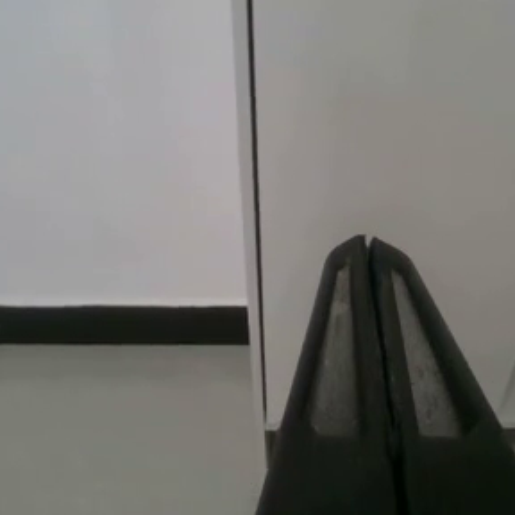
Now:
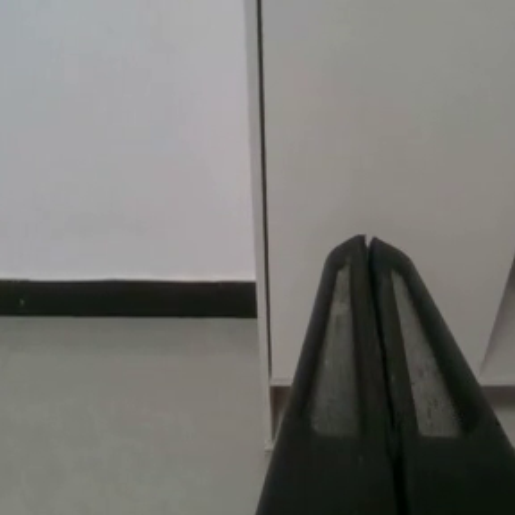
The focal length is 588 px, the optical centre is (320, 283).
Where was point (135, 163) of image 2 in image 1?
[116, 181]
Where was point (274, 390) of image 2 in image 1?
[269, 436]
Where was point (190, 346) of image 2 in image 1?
[179, 376]
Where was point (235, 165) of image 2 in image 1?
[226, 183]
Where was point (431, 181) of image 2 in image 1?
[448, 211]
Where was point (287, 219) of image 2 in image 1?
[281, 255]
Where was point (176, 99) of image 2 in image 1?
[160, 112]
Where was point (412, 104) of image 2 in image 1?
[426, 125]
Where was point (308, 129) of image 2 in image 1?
[305, 154]
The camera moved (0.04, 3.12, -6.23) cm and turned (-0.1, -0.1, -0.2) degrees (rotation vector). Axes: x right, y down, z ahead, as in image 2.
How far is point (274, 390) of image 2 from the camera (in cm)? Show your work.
Match in image 1: (269, 436)
Lens distortion: small
Without the rotation = (269, 436) rotated by (0.1, 0.1, 0.2) degrees = (270, 435)
Parallax in y = 435 - 390 = 45 px
Pixels from centre = 435 - 283 = 152 px
Depth = (focal length * move down - pixels from centre * move ahead) / parallax = (588 * 3.12 - 152 * (-6.23)) / 45 = (1834.56 - (-946.96)) / 45 = 2781.52 / 45 = 61.8 cm
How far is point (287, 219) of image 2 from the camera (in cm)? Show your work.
Match in image 1: (281, 255)
Lens distortion: small
Without the rotation = (281, 255) rotated by (0.1, 0.1, 0.2) degrees = (282, 254)
Parallax in y = 254 - 219 = 35 px
Pixels from centre = 254 - 283 = -29 px
Depth = (focal length * move down - pixels from centre * move ahead) / parallax = (588 * 3.12 - (-29) * (-6.23)) / 35 = (1834.56 - 180.67) / 35 = 1653.89 / 35 = 47.3 cm
